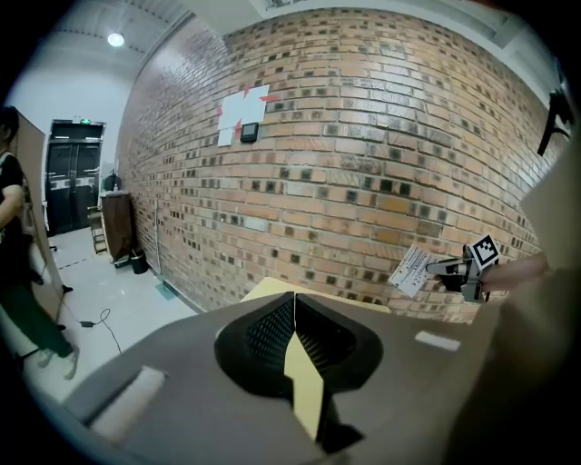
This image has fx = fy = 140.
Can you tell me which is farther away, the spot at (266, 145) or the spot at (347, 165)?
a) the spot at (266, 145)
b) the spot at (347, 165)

a) the spot at (266, 145)

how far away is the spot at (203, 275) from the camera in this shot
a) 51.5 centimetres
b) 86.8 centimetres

b) 86.8 centimetres

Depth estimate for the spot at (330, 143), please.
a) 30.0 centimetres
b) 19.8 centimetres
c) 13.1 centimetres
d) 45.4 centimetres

d) 45.4 centimetres

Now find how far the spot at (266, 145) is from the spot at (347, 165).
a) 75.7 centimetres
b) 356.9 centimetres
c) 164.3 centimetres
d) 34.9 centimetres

d) 34.9 centimetres

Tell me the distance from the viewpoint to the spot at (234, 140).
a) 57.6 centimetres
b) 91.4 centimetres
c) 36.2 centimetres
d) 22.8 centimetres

a) 57.6 centimetres

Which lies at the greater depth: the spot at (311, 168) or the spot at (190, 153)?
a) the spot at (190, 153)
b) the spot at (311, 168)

a) the spot at (190, 153)

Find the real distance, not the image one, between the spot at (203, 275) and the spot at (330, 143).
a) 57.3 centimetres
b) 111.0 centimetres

b) 111.0 centimetres

